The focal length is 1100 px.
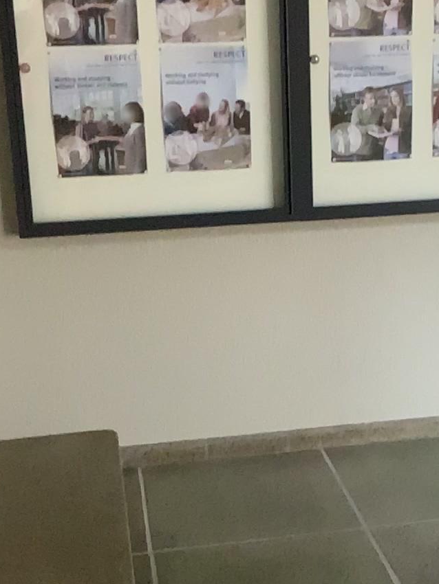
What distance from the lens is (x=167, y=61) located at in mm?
3710

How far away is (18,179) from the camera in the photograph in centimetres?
372

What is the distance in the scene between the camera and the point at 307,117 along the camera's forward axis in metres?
3.83

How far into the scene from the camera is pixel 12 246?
3.79 m

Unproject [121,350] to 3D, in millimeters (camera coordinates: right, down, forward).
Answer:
(-347, 205, 3951)

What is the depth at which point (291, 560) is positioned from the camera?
10.8ft

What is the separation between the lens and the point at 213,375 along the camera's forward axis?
4028 mm

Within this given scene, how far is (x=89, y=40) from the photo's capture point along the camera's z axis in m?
3.64

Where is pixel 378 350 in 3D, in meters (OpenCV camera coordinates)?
(0.60, 0.22, 4.09)

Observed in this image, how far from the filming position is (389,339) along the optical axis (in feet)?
13.4

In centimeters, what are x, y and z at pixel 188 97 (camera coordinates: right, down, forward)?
(-11, -67, 376)

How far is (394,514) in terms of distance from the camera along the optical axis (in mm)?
3544
